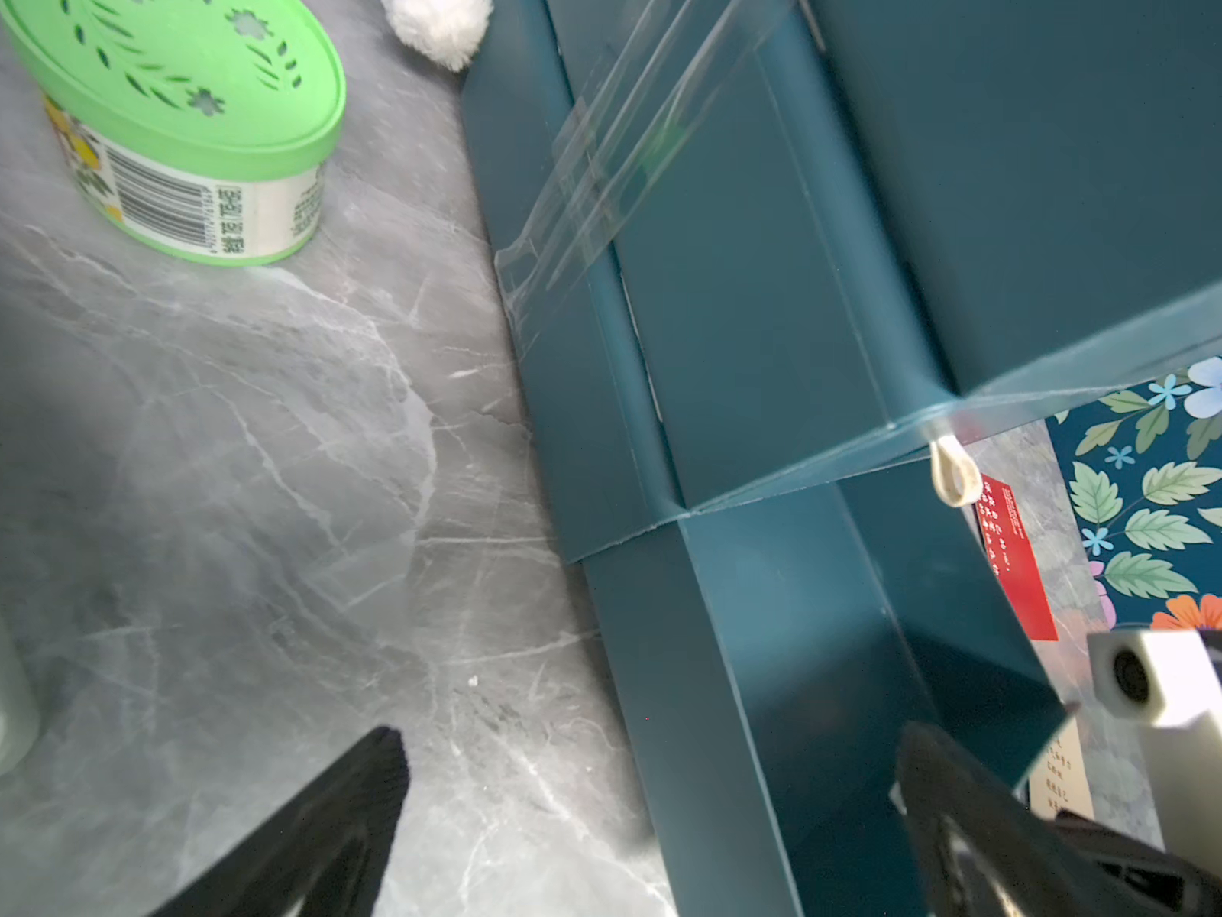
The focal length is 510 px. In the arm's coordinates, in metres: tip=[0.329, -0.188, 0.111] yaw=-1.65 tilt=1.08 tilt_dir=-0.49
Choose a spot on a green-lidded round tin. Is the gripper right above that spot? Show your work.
Green-lidded round tin: at (195, 93)
Going straight down, the gripper lands at: (481, 747)
Gap right in the picture ~ -0.114 m
Gap up in the picture ~ 0.140 m
Picture right, in the arm's axes = (cos(yaw), sin(yaw)) = (cos(-1.65), sin(-1.65)) = (-0.079, -0.997)
Picture up, in the arm's axes = (-sin(yaw), cos(yaw)) = (0.997, -0.079)
Move = gap right * picture right + gap up * picture up = -0.114 * (-0.079, -0.997) + 0.140 * (0.997, -0.079) = (0.149, 0.103) m
New position = tip + move = (0.329, -0.188) + (0.149, 0.103) = (0.478, -0.085) m
Distance to move = sqrt(0.149**2 + 0.103**2) = 0.181 m
Lined up (within 0.02 m)? 0.181 >= 0.02, so no
